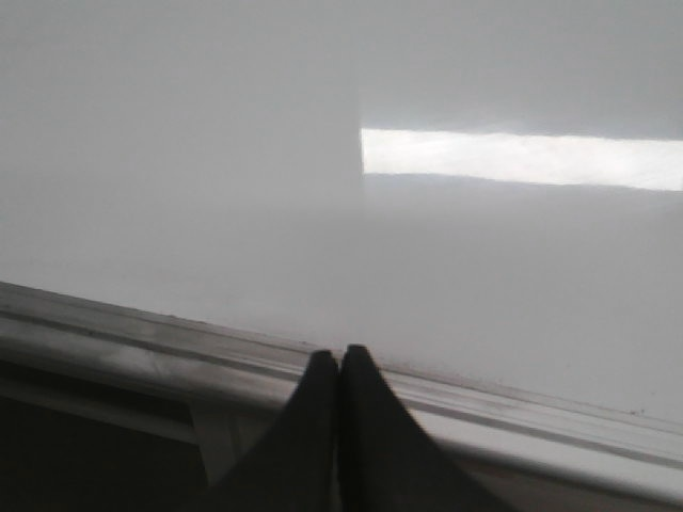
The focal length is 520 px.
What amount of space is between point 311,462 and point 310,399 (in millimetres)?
18

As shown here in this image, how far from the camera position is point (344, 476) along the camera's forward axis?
0.098m

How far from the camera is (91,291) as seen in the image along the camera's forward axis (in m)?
0.185

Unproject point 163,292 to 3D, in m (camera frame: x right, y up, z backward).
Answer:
(-0.064, -0.017, -0.185)

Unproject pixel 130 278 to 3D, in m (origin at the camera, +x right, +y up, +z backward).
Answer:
(-0.077, -0.012, -0.189)

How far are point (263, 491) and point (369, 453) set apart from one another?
0.65 inches

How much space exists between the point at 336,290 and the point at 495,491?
8.3cm

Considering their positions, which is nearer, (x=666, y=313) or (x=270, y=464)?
(x=270, y=464)

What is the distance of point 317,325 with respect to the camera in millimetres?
176

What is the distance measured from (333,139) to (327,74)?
0.027m

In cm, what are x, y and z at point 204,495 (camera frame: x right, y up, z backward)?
(-1.7, -3.1, -6.5)

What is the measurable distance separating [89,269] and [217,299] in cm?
4.9

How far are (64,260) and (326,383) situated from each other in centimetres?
14.1

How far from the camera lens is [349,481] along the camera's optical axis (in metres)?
0.090

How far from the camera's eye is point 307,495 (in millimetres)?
64

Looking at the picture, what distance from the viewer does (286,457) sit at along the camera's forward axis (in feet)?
0.240

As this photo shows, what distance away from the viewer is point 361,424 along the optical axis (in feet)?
0.271

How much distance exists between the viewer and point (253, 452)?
0.074 meters

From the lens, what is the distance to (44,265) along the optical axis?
0.192 m
